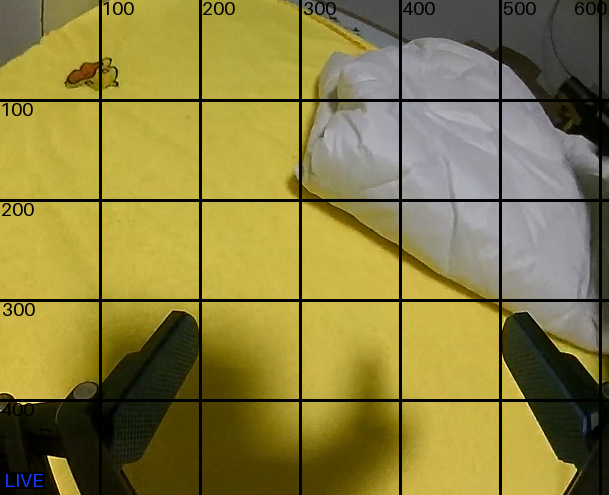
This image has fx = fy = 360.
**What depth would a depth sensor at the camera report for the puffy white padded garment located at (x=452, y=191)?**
24.4 centimeters

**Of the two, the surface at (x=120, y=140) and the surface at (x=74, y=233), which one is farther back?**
the surface at (x=120, y=140)

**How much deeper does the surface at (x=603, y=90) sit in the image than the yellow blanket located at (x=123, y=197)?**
108.8 centimeters

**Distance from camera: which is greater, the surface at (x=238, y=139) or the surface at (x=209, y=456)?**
the surface at (x=238, y=139)

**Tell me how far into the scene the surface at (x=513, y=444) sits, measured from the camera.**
21.9 centimeters

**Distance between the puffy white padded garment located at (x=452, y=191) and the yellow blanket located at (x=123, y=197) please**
24.2 centimeters

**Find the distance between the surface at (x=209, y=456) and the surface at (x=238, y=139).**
25.3 centimeters

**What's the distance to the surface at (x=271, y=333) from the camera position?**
22.5 centimeters

